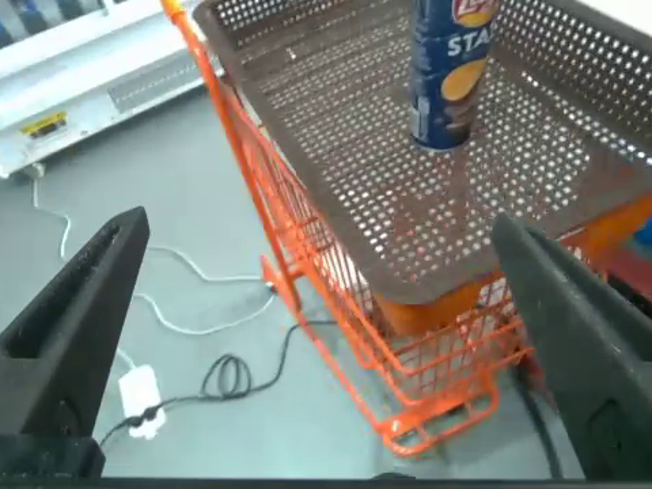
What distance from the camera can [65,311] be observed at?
0.290 feet

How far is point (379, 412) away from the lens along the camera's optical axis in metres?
1.016

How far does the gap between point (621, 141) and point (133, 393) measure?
43.40 inches

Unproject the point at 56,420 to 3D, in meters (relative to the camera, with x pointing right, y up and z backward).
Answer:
(-0.048, -0.031, -0.074)

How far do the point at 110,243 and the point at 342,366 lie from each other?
102.2 cm

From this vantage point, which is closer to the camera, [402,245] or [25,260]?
[402,245]

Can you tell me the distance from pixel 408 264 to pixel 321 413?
0.717m

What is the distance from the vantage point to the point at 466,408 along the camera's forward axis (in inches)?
40.55

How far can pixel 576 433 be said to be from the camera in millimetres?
94

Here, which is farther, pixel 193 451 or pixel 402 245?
pixel 193 451

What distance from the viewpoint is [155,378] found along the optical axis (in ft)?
3.663

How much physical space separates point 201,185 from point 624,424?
146.1cm

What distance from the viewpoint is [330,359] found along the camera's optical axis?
42.93 inches

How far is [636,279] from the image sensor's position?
71.1 cm

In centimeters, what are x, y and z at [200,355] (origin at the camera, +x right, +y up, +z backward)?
(-32.5, -28.9, -113.6)

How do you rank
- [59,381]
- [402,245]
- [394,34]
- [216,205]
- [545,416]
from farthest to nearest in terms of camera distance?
[216,205], [545,416], [394,34], [402,245], [59,381]

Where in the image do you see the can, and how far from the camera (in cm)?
(450, 71), 39.8 cm

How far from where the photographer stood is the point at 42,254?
1330mm
